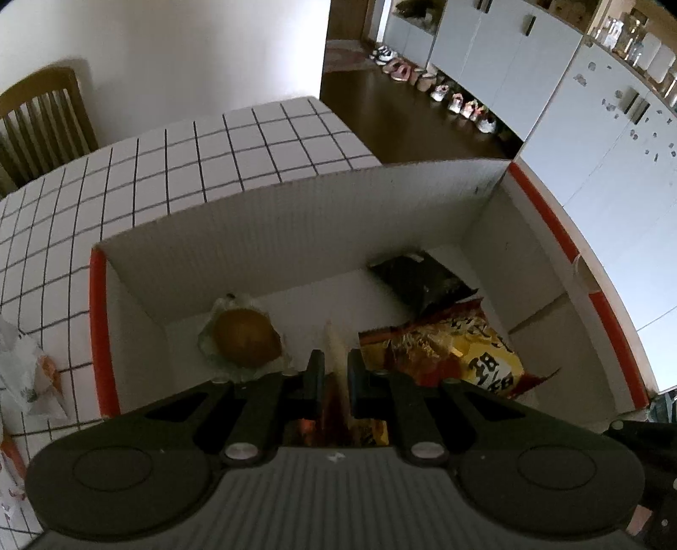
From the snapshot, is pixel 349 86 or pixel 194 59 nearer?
pixel 194 59

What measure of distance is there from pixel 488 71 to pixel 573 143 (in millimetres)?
715

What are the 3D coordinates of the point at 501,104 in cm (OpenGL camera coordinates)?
(102.3, 109.8, -153.0)

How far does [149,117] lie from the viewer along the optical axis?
831 mm

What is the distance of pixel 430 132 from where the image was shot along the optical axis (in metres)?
1.700

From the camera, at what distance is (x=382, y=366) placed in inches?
8.22

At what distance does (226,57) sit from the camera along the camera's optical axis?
782 mm

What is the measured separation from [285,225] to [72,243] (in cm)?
25.4

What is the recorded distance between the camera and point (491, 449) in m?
0.055

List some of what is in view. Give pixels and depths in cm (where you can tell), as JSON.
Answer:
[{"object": "worktop", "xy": [169, 161], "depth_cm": 30.9}, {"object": "wooden chair", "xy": [42, 123]}, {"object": "round bun", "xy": [246, 343], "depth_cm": 20.0}, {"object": "crumpled wrapper", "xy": [30, 377]}, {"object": "dark packet", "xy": [423, 279], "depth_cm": 22.7}, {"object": "thin pale stick", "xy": [340, 362]}]

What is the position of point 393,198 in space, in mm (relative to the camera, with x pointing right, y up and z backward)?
(38, 55, -202)

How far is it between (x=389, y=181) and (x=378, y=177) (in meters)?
0.010

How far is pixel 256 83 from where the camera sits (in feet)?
3.020

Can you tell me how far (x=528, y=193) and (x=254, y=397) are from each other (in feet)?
0.730

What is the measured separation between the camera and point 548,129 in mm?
1303

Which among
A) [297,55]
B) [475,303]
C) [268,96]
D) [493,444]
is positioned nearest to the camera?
[493,444]

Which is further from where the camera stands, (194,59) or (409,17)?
(409,17)

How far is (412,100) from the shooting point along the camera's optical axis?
1878 mm
